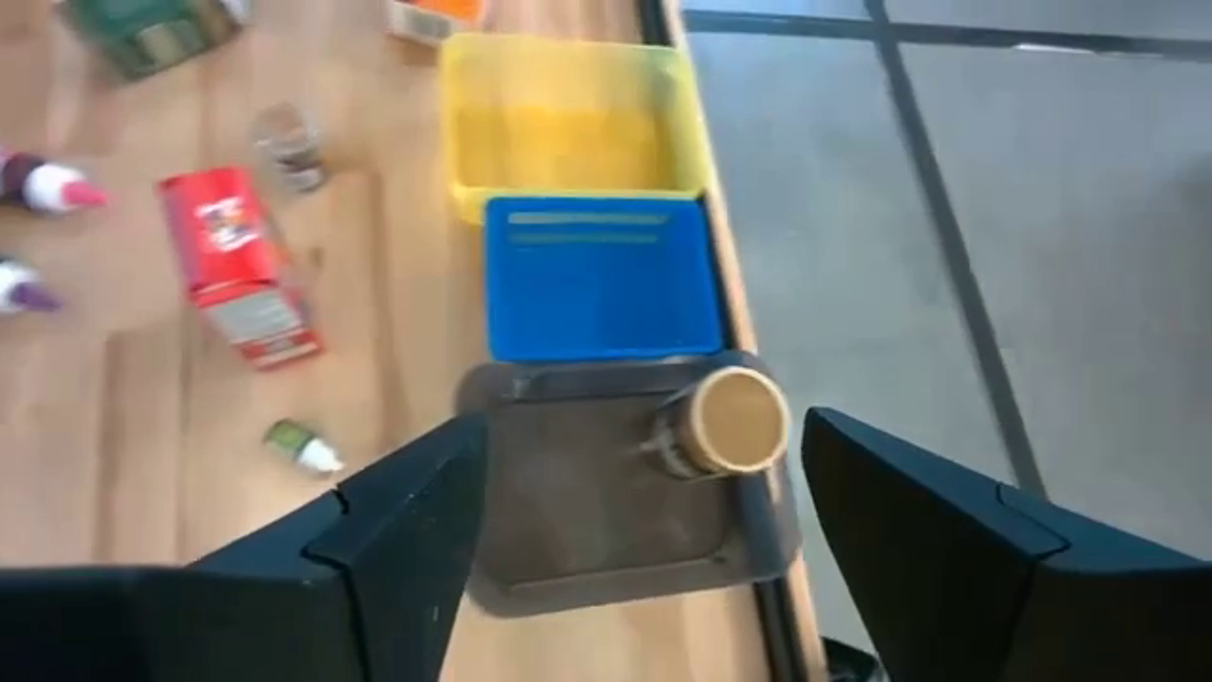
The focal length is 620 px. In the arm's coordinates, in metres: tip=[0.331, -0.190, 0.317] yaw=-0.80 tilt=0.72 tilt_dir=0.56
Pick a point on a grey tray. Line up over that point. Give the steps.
Grey tray: at (567, 512)
Spot straight below the gripper: (530, 525)
Gap right in the picture ~ 0.025 m
Gap up in the picture ~ 0.010 m
Picture right, in the arm's axes = (cos(yaw), sin(yaw)) = (cos(-0.80), sin(-0.80)) = (0.697, -0.717)
Picture up, in the arm's axes = (-sin(yaw), cos(yaw)) = (0.717, 0.697)
Move = gap right * picture right + gap up * picture up = 0.025 * (0.697, -0.717) + 0.010 * (0.717, 0.697) = (0.025, -0.011) m
Goal = tip + move = (0.331, -0.190) + (0.025, -0.011) = (0.356, -0.201) m
Length of the move = sqrt(0.025**2 + (-0.011)**2) = 0.027 m
Lined up before moving (within 0.02 m)? 0.027 >= 0.02, so no
